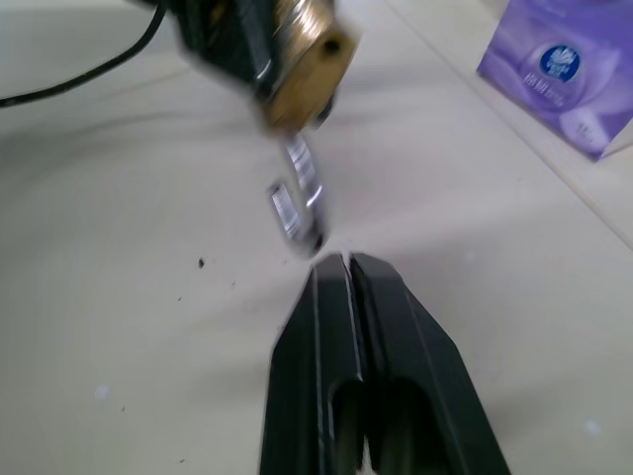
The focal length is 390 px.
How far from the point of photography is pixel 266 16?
9.0 centimetres

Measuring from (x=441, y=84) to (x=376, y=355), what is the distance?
28.8cm

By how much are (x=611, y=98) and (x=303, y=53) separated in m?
0.242

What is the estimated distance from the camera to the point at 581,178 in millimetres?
248

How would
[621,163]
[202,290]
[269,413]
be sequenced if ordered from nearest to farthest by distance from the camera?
[269,413] < [202,290] < [621,163]

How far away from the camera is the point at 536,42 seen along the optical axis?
0.835 ft

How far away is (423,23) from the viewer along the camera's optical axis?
0.354 meters

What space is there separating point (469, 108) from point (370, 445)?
0.905 feet

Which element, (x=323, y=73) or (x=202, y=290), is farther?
(x=202, y=290)

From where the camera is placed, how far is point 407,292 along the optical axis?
0.246ft

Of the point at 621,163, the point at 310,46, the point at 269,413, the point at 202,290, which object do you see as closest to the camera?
the point at 269,413

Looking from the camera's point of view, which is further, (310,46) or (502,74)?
(502,74)

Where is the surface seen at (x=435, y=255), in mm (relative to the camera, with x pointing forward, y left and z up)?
(200, -64, -10)

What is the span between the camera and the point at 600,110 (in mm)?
244

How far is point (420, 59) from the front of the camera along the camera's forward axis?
0.318m

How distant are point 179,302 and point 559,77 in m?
0.273

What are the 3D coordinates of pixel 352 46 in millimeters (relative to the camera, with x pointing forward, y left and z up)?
(91, -10, 45)

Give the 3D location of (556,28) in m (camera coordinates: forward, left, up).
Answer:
(0.244, -0.155, 0.132)

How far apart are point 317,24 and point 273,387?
76 mm

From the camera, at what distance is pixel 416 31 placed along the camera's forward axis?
344 millimetres

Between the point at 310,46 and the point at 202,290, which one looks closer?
the point at 310,46

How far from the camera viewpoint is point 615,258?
21.1 centimetres

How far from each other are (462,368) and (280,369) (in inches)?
1.17
